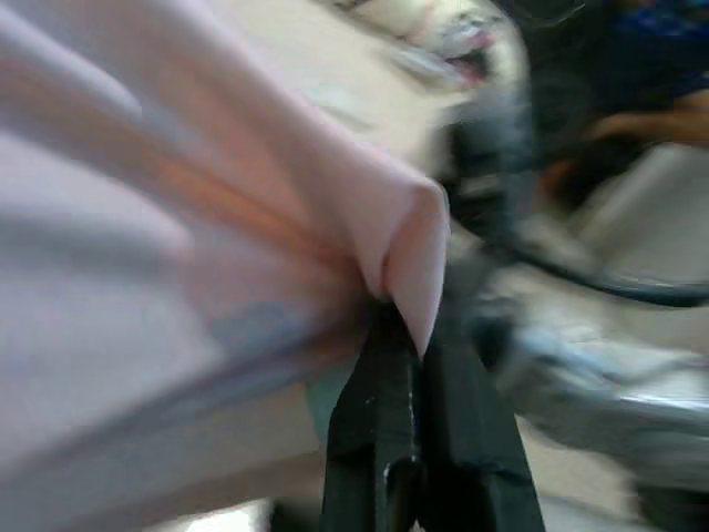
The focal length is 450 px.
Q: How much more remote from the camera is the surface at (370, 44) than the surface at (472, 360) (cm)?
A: approximately 82.1 cm
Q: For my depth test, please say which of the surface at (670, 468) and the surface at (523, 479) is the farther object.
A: the surface at (670, 468)
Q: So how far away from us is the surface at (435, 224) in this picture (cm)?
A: approximately 7.3 cm
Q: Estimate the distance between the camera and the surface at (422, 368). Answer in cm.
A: approximately 7.3 cm
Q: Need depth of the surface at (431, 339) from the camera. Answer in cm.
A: approximately 7.6 cm
